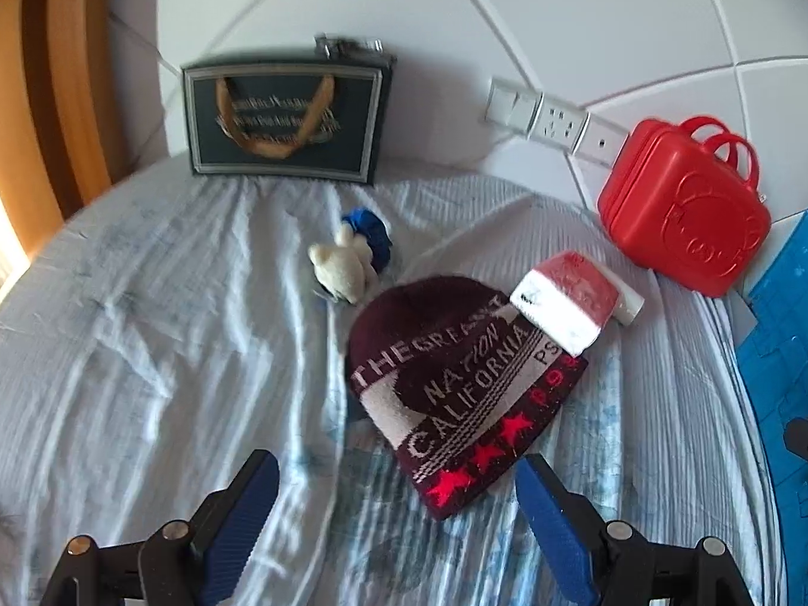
Q: Cutting away the image from the bottom up, is the knit hat gone before the plush toy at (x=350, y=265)?
A: Yes.
Q: Tearing strips off a print of this image starting at its top, which of the knit hat or the plush toy is torn away first?
A: The plush toy.
